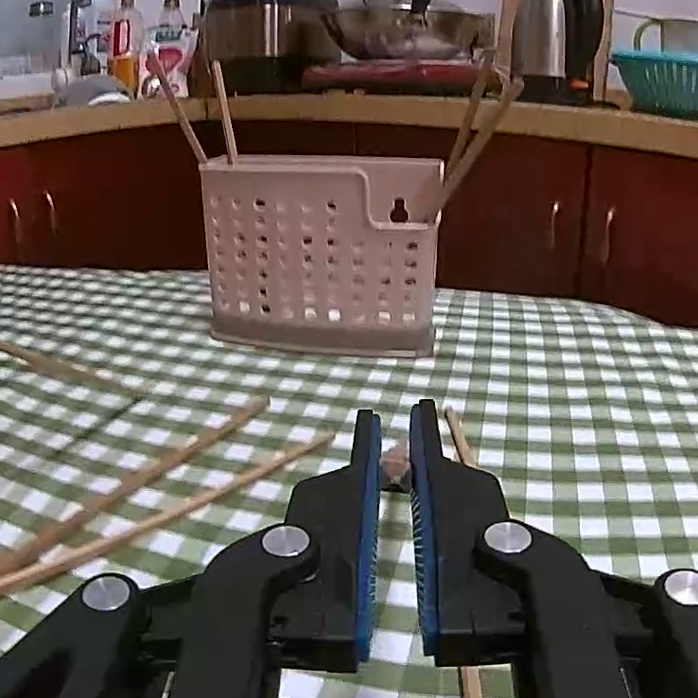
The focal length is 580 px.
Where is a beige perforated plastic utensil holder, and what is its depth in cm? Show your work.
Pixel: (322, 257)
Opposite edges: (207, 252), (435, 257)
Apparent size = √((435 - 207)² + (257 - 252)²) = 228 px
Real size ≈ 18.1 cm
Distance from the camera = focal length · real size / apparent size = 580 · 18.1 / 228 = 46.0 cm
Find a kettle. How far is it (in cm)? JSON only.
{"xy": [558, 23], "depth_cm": 85.5}
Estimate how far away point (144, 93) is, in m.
1.218
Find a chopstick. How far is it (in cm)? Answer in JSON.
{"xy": [38, 573], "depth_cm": 21.1}
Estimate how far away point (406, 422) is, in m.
0.367
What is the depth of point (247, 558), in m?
0.071
